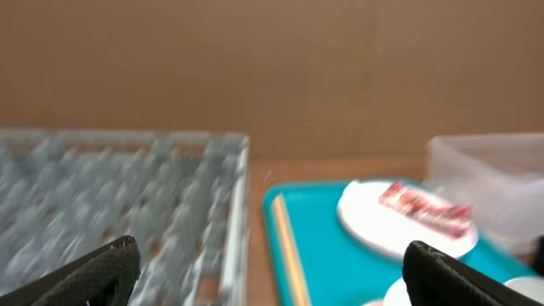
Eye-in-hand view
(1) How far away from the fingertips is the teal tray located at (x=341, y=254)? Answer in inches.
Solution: 12.0 in away.
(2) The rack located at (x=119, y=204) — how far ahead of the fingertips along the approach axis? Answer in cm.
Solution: Something like 26.2 cm.
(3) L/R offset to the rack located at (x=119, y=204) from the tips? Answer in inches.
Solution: Roughly 9.0 in to the left for the rack located at (x=119, y=204).
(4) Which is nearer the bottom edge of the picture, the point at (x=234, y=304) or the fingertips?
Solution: The point at (x=234, y=304) is closer to the bottom edge than the fingertips.
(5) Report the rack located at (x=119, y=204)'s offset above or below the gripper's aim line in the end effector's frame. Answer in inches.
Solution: The TCP, moving up or down in gripper coordinates to center on the rack located at (x=119, y=204), needs to go 6.9 in down.
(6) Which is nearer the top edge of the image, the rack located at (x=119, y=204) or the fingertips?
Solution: The rack located at (x=119, y=204) is nearer the top of the image than the fingertips.
